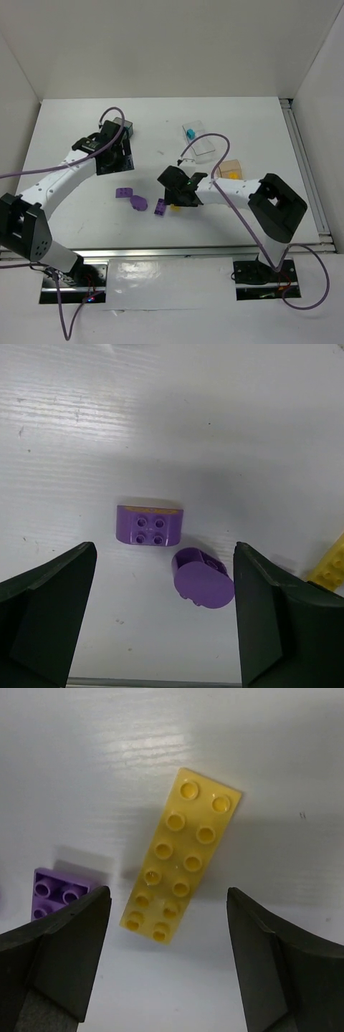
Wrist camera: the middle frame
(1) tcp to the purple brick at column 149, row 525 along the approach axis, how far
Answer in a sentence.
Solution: That'd be 73 millimeters.
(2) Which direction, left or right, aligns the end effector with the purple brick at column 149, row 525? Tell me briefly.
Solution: My answer: left.
